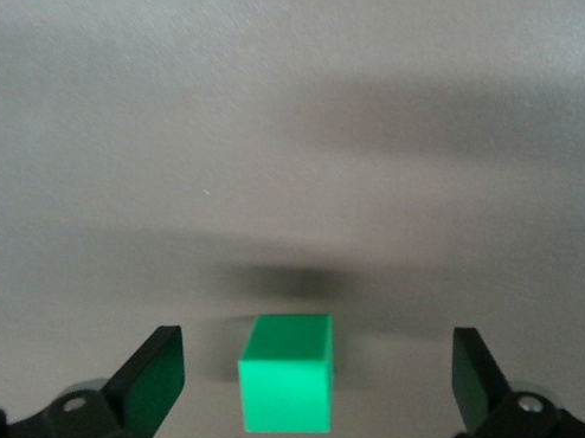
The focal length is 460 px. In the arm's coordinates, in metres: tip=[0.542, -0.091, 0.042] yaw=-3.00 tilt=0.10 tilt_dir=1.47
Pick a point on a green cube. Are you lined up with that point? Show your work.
Green cube: at (285, 375)
Where the gripper would land: (327, 298)
Error right in the image ≈ -0.013 m
Error up in the image ≈ -0.014 m
Image right, in the arm's axes = (cos(yaw), sin(yaw)) = (cos(-3.00), sin(-3.00)) = (-0.990, -0.141)
Image up, in the arm's axes = (-sin(yaw), cos(yaw)) = (0.141, -0.990)
Move = error right × image right + error up × image up = -0.013 × (-0.990, -0.141) + (-0.014) × (0.141, -0.990) = (0.011, 0.016) m
New position = tip + move = (0.542, -0.091) + (0.011, 0.016) = (0.553, -0.075) m
Length of the move = √(0.011² + 0.016²) = 0.019 m
Lined up (within 0.02 m)? 0.019 < 0.02, so yes
